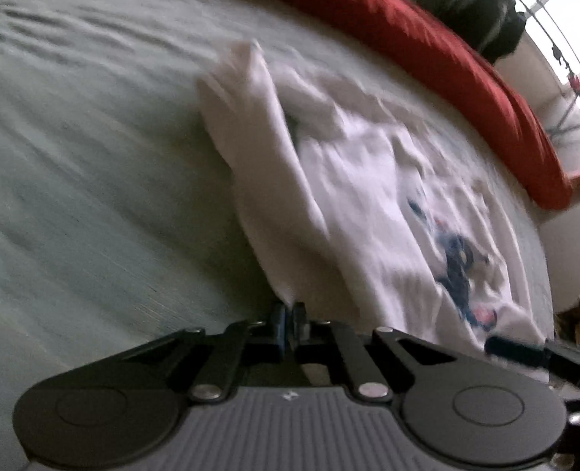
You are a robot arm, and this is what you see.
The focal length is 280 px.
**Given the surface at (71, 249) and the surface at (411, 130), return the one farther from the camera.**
surface at (411, 130)

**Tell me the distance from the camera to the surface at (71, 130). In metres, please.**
0.147

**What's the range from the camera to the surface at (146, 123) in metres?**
0.176

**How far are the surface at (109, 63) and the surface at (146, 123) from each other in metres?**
0.092

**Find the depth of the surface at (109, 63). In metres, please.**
0.181

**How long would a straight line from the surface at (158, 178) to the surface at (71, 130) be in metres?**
0.083

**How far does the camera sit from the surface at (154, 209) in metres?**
0.157

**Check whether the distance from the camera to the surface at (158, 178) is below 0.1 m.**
No.

